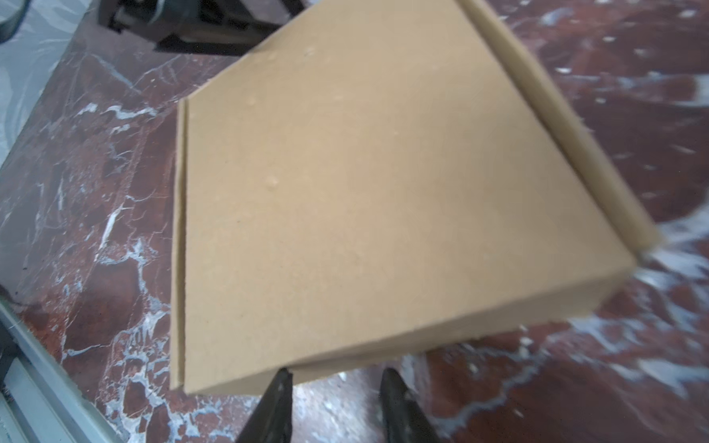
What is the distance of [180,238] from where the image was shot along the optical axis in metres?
0.130

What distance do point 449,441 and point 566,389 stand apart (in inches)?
1.85

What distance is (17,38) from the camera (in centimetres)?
44.2

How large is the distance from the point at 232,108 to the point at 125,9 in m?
0.056

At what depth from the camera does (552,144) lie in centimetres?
8.5

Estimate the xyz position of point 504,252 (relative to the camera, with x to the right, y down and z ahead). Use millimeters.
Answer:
(43, 8, 81)

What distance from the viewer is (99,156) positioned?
28.5 cm

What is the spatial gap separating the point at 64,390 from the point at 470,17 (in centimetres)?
35.8

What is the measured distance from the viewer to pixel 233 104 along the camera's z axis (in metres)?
0.145

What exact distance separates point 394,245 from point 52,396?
30.6cm

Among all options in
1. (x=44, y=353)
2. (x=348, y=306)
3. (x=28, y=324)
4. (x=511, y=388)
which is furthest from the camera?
(x=28, y=324)

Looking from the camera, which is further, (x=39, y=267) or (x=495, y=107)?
(x=39, y=267)

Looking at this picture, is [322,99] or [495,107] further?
[322,99]

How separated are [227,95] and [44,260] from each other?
30.7cm

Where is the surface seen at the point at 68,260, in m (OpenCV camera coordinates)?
(-0.286, 0.037, 0.246)

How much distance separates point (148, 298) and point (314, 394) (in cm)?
15.1

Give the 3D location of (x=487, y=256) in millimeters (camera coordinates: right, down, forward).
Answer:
(38, 10, 81)

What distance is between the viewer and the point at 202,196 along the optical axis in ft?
0.435

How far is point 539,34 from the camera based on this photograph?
14.9cm

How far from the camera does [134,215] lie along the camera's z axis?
0.750 feet

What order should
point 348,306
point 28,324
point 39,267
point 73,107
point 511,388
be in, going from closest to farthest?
point 348,306
point 511,388
point 28,324
point 39,267
point 73,107

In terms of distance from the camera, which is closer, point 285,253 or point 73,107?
point 285,253

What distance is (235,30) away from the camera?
137 millimetres
